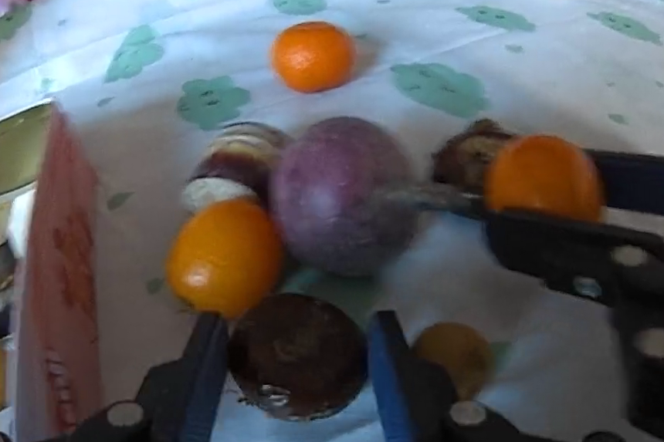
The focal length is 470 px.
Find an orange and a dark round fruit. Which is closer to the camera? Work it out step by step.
Orange: pixel (226, 258), depth ≈ 14.2 cm
Dark round fruit: pixel (295, 352), depth ≈ 11.7 cm
Compare the depths: 11.7 < 14.2
Closer: dark round fruit
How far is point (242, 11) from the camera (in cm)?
37.4
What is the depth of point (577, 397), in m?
0.114
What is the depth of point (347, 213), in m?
0.136
